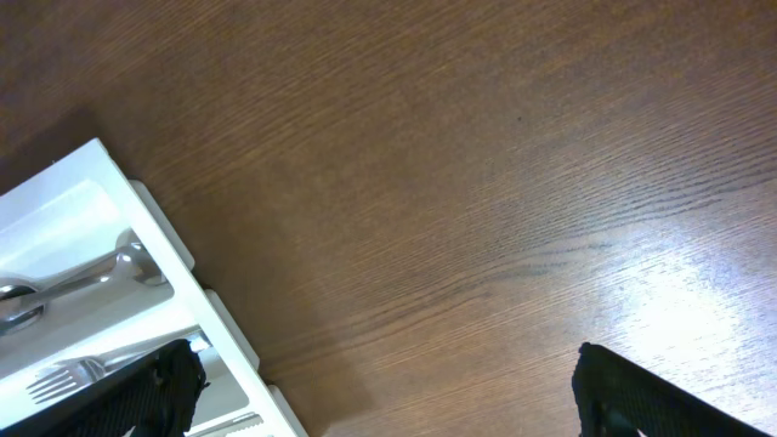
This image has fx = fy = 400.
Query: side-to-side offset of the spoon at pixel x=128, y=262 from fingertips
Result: left by 9.0 inches
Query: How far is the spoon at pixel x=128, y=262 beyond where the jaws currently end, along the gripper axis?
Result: 8.8 inches
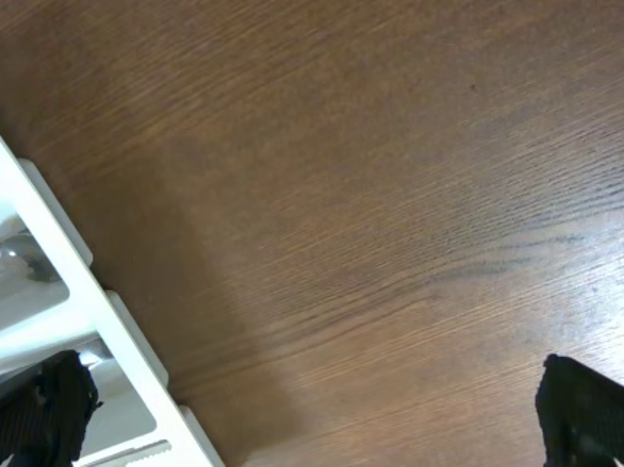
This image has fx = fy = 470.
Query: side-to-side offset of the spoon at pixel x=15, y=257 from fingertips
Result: left by 8.7 inches
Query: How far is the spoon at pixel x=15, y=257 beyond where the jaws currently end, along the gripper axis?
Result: 8.8 inches
